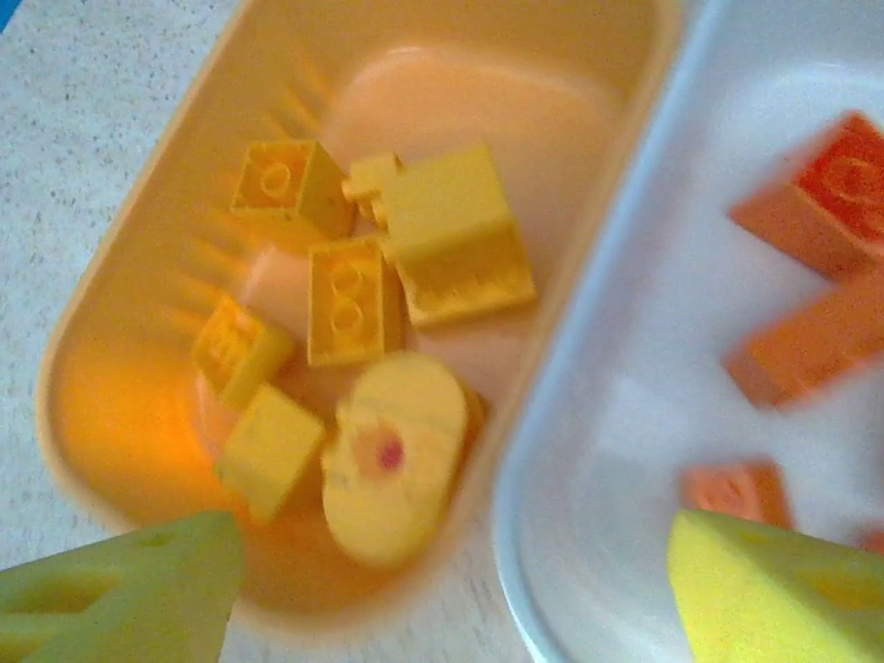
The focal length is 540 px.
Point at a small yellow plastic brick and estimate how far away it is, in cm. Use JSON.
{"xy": [241, 348], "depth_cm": 21.5}
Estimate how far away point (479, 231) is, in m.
0.18
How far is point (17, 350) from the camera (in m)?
0.28
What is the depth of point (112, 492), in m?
0.18
